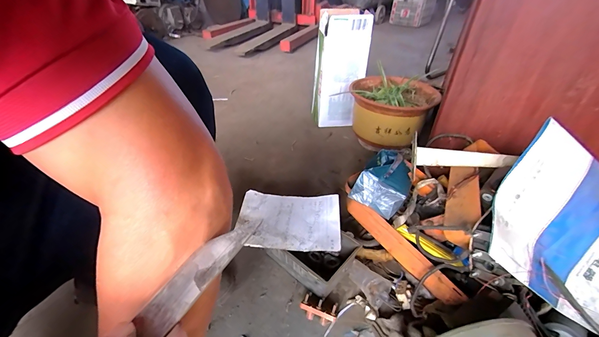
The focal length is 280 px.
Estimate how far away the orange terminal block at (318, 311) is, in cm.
48.4
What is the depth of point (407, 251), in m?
0.524
